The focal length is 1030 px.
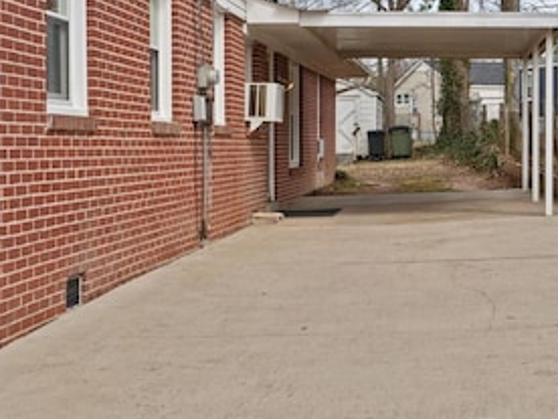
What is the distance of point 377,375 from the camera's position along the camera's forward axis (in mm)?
5268

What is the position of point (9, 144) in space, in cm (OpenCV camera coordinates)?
(-154, -38, 616)

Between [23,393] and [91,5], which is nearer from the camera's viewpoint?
[23,393]

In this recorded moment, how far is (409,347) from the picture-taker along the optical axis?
19.2 feet

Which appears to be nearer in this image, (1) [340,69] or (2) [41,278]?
(2) [41,278]

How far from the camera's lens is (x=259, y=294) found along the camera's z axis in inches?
306

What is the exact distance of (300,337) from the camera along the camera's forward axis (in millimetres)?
6256

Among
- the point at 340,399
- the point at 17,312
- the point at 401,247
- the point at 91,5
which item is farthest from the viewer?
the point at 401,247

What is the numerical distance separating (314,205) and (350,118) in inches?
1453

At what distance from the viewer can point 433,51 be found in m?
16.6

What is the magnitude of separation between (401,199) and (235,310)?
10615 millimetres

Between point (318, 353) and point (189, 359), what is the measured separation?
0.70 metres

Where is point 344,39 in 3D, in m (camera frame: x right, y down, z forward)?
(0.99, -2.58, 15.56)

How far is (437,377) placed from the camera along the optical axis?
204 inches

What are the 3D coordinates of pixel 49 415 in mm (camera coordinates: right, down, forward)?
(-990, 894, 4766)

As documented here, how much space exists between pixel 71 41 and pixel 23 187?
1.55 m

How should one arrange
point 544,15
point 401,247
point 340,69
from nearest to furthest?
point 401,247
point 544,15
point 340,69

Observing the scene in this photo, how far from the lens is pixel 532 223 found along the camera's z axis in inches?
478

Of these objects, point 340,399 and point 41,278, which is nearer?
point 340,399

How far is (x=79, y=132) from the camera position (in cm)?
732

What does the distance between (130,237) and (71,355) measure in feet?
8.94

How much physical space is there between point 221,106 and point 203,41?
97 cm

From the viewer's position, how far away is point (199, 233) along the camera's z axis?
35.9 ft
